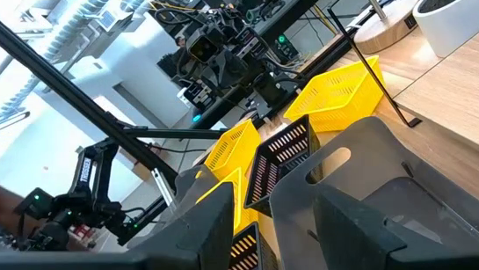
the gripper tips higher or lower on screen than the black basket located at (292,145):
lower
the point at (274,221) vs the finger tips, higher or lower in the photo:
lower
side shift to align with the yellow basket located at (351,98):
130 mm right
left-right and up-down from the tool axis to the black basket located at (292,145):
62 mm right, 124 mm down
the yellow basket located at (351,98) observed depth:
398 mm
